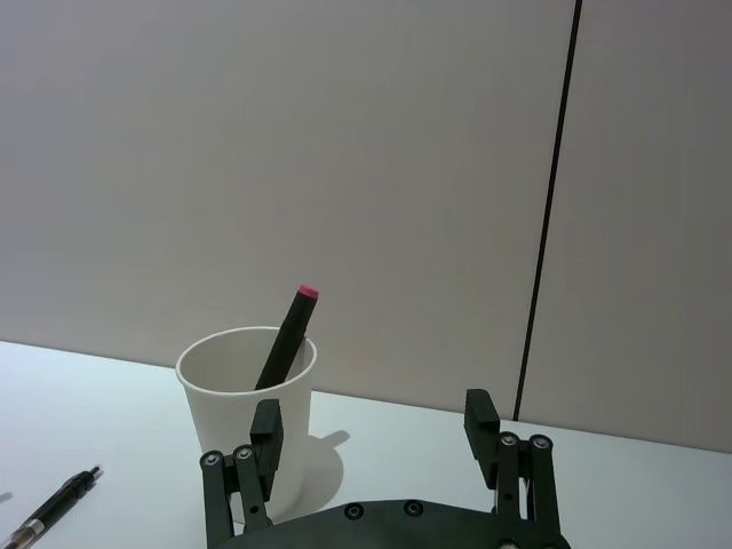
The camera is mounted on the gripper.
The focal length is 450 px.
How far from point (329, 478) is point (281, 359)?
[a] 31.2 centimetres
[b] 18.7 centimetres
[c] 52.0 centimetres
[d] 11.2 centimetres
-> [d]
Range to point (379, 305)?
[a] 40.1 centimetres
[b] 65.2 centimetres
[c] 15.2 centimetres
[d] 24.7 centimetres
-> [a]
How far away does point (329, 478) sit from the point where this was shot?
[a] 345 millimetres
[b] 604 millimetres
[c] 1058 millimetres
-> [a]
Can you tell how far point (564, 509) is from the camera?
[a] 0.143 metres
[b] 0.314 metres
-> [b]
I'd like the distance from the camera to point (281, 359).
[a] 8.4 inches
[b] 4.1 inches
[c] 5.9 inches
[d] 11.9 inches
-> [d]
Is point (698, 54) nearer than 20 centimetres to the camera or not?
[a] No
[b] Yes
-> [a]
